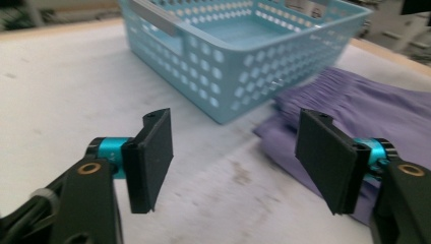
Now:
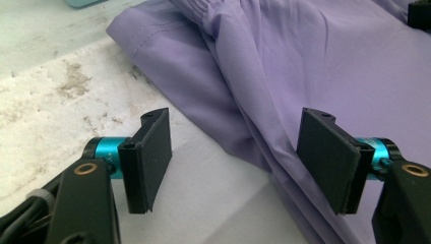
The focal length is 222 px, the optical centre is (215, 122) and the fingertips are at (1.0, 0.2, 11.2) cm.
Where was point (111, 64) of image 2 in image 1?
[257, 161]
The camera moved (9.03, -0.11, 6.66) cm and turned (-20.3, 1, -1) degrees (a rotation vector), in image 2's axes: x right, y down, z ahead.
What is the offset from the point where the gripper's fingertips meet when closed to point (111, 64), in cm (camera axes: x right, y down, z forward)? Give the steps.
In image 1: (257, 161)
Lens distortion: small
With the camera's turn undone = (257, 161) rotated by (20.3, -1, 1) degrees = (253, 82)
Shift in x = 253 - 111 = 142 px
Pixels from centre = 253 - 215 = 38 px
Depth = (focal length * move right - pixels from centre * move ahead) / shift = (222 * 9.03 - 38 * 6.66) / 142 = (2004.66 - 253.08) / 142 = 1751.58 / 142 = 12.3 cm
Right of the camera = (x - centre x) * depth / focal length = (111 - 215) * 12.3 / 222 = -5.8 cm
Down from the camera = (y - centre y) * depth / focal length = (64 - 122) * 12.3 / 222 = -3.2 cm
From the fingertips = (right, down, depth) - fingertips = (-5.8, -3.2, 12.3) - (1.0, 0.2, 11.2) = (-6.8, -3.4, 1.1) cm
Is that point where the fingertips would close? no
